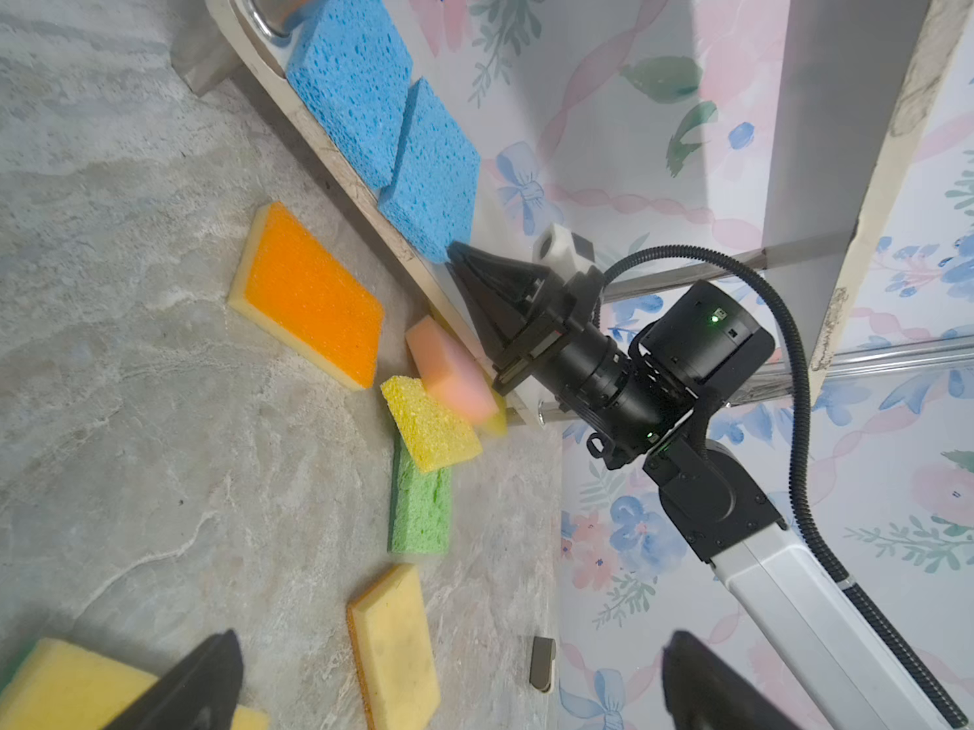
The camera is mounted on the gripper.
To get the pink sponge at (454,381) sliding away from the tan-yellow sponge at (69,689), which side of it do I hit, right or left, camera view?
left
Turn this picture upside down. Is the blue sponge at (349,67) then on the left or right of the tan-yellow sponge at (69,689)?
left
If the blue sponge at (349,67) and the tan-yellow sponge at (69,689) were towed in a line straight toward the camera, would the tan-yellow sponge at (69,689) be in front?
yes
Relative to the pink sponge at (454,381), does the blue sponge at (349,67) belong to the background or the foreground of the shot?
the foreground
